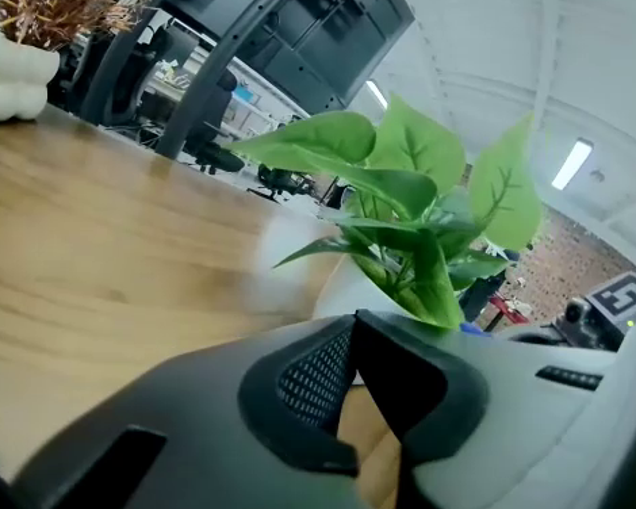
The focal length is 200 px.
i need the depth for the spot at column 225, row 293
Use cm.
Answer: That's 16.5 cm.
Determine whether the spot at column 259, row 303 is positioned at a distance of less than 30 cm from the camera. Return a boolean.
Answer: True
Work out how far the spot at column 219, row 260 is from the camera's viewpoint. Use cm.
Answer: Maybe 19.2 cm.
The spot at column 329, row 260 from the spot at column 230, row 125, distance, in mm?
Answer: Looks like 3147 mm.
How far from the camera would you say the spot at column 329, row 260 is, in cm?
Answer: Its depth is about 33.8 cm.
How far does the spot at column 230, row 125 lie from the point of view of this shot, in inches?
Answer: The camera is 99.6 in from the spot at column 230, row 125.
